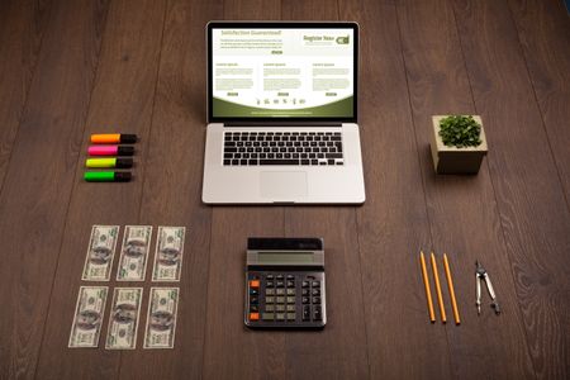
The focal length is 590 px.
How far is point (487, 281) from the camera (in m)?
1.28
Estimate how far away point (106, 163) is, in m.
1.46
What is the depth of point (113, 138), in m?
1.49
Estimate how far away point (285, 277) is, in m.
1.26
